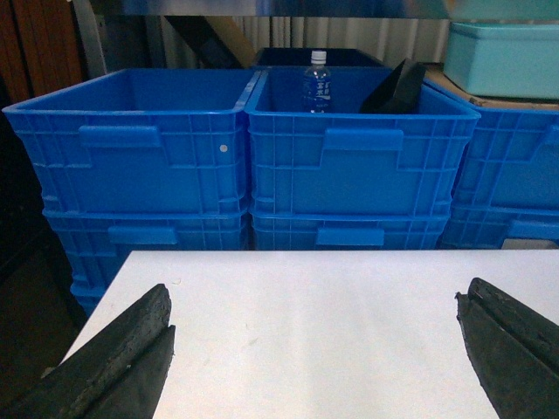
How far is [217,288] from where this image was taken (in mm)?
474

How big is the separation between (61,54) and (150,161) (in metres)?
0.491

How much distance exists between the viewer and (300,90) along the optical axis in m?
0.827

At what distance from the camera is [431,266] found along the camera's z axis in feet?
1.693

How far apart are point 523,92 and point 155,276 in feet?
2.072

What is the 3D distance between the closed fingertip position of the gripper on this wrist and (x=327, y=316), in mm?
350

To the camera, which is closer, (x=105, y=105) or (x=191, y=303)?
(x=191, y=303)

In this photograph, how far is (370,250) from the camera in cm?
56.7

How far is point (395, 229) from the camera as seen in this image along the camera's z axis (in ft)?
1.802

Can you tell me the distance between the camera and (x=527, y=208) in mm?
565

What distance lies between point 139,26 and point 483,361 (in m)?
1.225

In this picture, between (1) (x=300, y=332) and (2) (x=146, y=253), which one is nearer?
(1) (x=300, y=332)

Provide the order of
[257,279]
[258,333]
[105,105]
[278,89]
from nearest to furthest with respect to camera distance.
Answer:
[258,333] → [257,279] → [105,105] → [278,89]

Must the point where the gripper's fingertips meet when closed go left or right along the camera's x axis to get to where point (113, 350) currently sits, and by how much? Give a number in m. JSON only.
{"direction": "left", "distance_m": 0.045}

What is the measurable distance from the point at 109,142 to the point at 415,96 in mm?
510

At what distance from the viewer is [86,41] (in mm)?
706

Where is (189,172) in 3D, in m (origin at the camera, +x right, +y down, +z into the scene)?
(-0.137, -0.062, 0.495)

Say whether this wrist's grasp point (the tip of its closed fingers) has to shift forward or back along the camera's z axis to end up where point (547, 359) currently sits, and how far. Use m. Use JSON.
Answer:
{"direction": "back", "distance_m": 0.026}

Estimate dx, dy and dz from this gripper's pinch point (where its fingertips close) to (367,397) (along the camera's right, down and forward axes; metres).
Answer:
(0.069, 0.153, 0.240)

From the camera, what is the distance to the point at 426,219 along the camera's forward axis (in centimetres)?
53.7

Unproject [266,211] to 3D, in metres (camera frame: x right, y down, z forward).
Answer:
(-0.030, -0.008, 0.536)

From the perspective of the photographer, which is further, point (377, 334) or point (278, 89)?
point (278, 89)

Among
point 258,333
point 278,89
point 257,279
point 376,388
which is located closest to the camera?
point 376,388

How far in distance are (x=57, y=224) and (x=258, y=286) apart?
33.4cm

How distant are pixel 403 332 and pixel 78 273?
53.5 centimetres

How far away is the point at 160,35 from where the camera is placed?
1.062 meters

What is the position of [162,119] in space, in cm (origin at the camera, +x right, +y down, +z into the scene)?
(-16.0, -12.6, 45.3)
